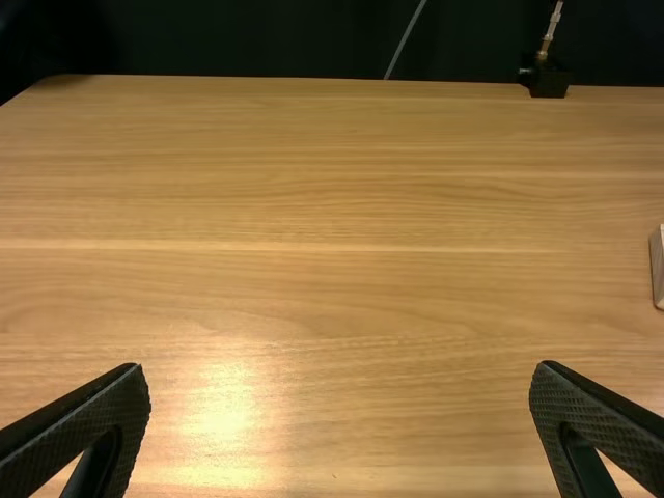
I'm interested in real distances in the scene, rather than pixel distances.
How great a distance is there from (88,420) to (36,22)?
0.642 meters

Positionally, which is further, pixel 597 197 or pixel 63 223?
pixel 597 197

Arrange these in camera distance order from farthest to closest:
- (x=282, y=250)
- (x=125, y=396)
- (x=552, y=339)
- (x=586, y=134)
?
1. (x=586, y=134)
2. (x=282, y=250)
3. (x=552, y=339)
4. (x=125, y=396)

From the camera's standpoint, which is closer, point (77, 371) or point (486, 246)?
point (77, 371)

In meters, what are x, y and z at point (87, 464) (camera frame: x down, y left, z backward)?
(0.036, 0.041, -0.067)

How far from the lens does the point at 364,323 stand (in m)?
0.261

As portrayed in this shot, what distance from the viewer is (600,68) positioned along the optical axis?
59.2cm

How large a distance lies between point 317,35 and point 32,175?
38.8cm

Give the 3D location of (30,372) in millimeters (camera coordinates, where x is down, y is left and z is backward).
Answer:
(72, 174, -229)

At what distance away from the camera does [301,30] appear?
1.814ft

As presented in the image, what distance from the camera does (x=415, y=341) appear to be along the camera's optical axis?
0.822 ft

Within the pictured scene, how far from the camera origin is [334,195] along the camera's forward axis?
1.194 ft

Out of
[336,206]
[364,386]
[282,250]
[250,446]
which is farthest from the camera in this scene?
[336,206]

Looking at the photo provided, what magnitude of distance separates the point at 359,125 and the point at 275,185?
15.0 cm

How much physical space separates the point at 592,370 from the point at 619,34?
21.80 inches

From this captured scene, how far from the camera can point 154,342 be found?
0.807 ft

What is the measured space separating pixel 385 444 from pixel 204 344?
4.70 inches

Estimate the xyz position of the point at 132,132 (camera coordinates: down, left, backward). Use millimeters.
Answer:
(-126, 224, -444)

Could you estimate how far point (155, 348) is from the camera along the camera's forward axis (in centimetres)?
24.3

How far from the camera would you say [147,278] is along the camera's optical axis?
11.20 inches

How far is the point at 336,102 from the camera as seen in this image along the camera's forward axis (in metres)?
0.512

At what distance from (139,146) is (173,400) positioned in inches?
11.83

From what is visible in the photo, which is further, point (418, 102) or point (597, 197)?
point (418, 102)
